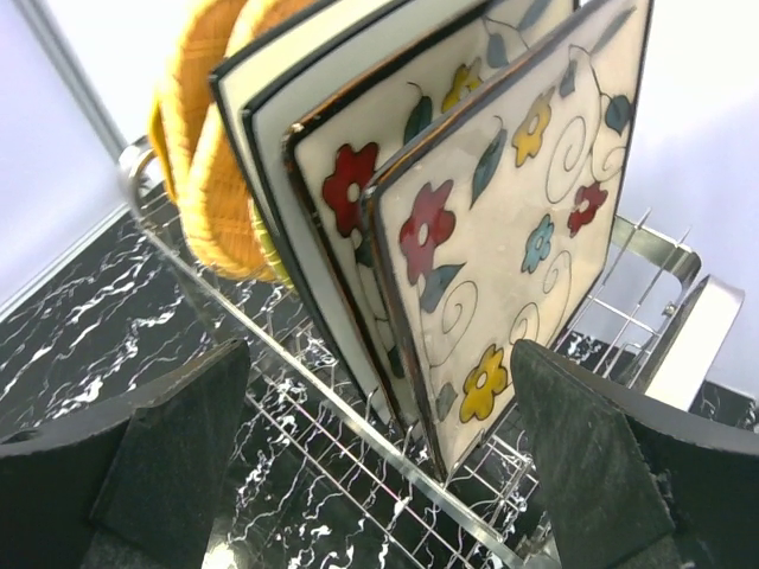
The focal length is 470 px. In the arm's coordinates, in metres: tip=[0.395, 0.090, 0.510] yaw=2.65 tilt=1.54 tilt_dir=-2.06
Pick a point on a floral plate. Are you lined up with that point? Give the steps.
Floral plate: at (489, 218)
Going straight down, the gripper lands: below the image
Offset right in the image ~ 0.048 m
Offset up in the image ~ 0.077 m
Image right, in the arm's axes = (cos(yaw), sin(yaw)) = (cos(2.65), sin(2.65)) = (-0.882, 0.472)
Image up, in the arm's axes = (-sin(yaw), cos(yaw)) = (-0.472, -0.882)
Move = offset right * image right + offset up * image up = 0.048 * (-0.882, 0.472) + 0.077 * (-0.472, -0.882) = (-0.079, -0.045) m
New position = tip + move = (0.395, 0.090) + (-0.079, -0.045) = (0.316, 0.045) m
Distance to move = sqrt((-0.079)**2 + (-0.045)**2) = 0.091 m
Lined up (within 0.02 m)? 0.091 >= 0.02, so no
